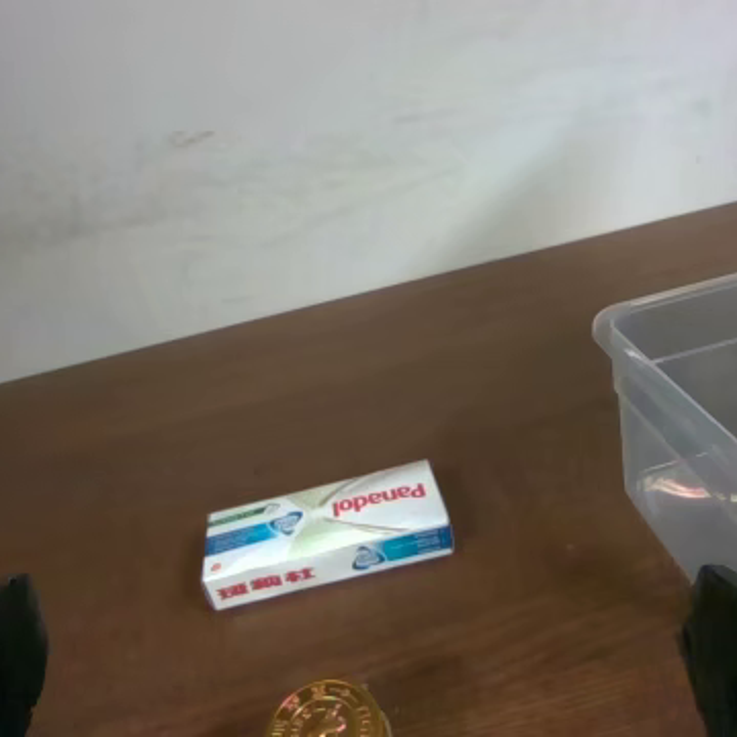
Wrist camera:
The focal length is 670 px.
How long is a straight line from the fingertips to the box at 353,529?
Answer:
That's about 9.2 in.
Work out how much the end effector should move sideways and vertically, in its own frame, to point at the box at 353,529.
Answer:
Move 0.3 in to the left and 5.6 in down.
